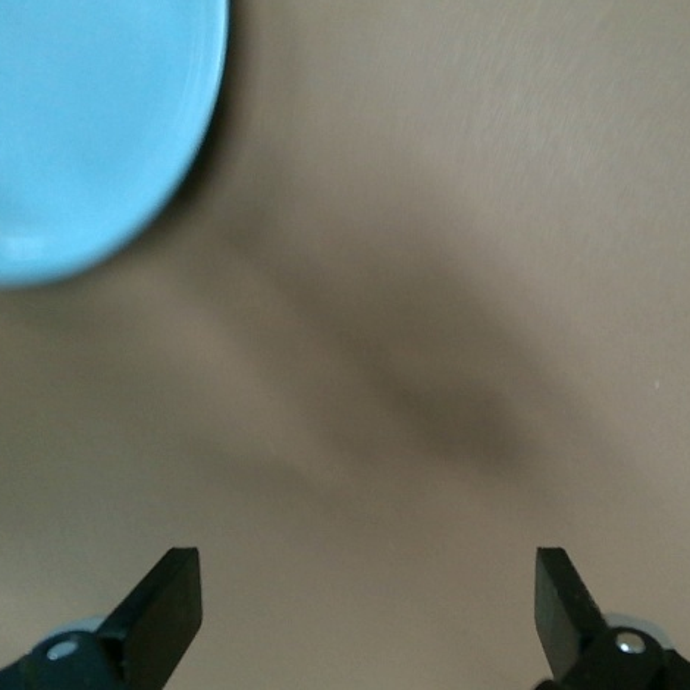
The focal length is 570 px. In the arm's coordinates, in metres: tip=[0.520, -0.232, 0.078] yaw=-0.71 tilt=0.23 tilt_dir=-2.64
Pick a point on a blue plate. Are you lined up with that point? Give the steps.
Blue plate: pixel (75, 91)
Where the gripper would land: (397, 428)
Gap right in the picture ≈ -0.117 m
Gap up in the picture ≈ 0.138 m
Picture right, in the arm's axes = (cos(yaw), sin(yaw)) = (cos(-0.71), sin(-0.71)) = (0.758, -0.652)
Picture up, in the arm's axes = (-sin(yaw), cos(yaw)) = (0.652, 0.758)
Move = gap right × picture right + gap up × picture up = -0.117 × (0.758, -0.652) + 0.138 × (0.652, 0.758) = (0.001, 0.181) m
Target = tip + move = (0.520, -0.232) + (0.001, 0.181) = (0.521, -0.051) m
Distance to move = √(0.001² + 0.181²) = 0.181 m
Lined up (within 0.02 m)? 0.181 ≥ 0.02, so no
